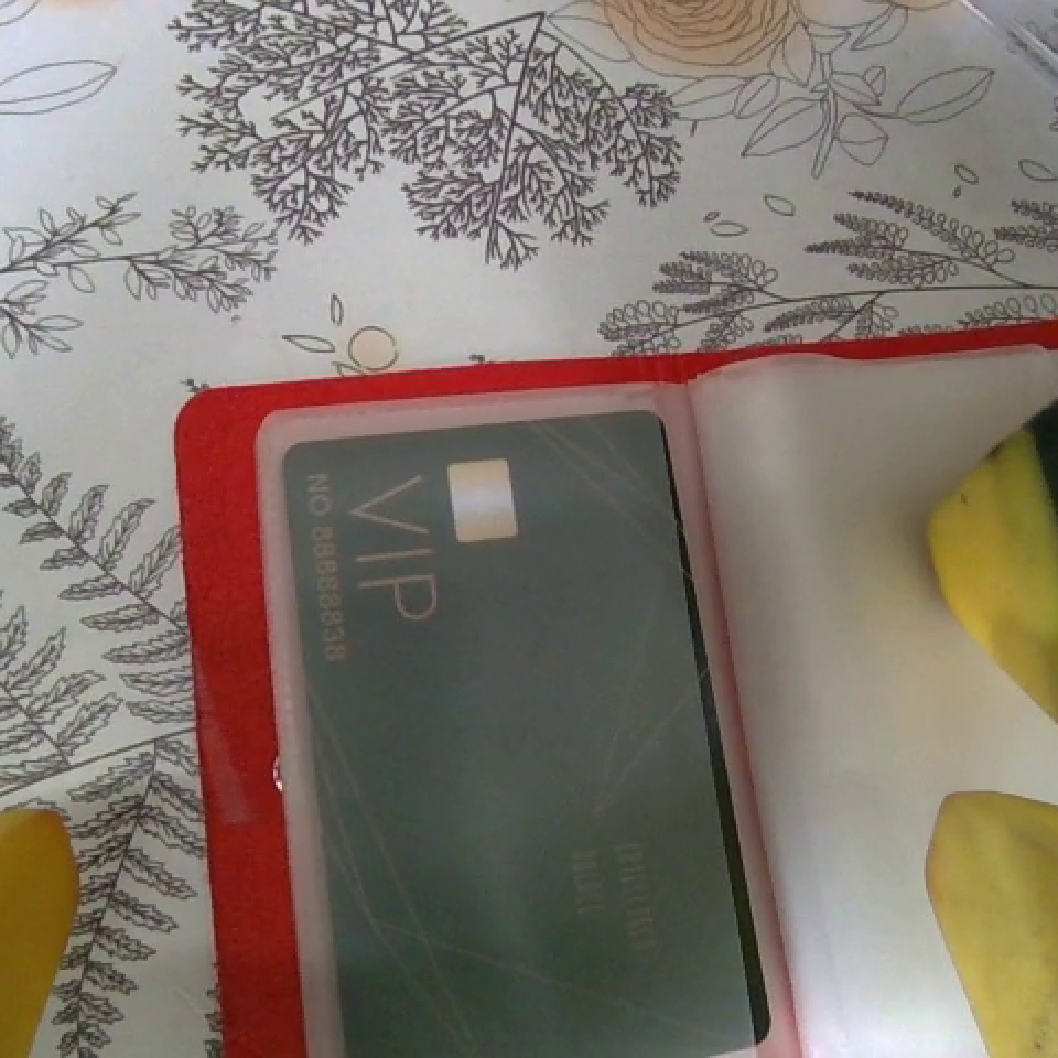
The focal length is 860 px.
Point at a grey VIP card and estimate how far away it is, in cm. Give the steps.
Position in the image: (536, 882)
Opposite edges: (315, 769), (714, 728)
Size in the image = sqrt((714 - 315)^2 + (769 - 728)^2) = 401 px
Physical size: about 5.4 cm
Distance = focal length * physical size / size in the image = 860 * 5.4 / 401 = 11.6 cm
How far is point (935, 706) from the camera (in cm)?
12.3
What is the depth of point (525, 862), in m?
0.11
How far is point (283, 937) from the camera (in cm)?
11.2
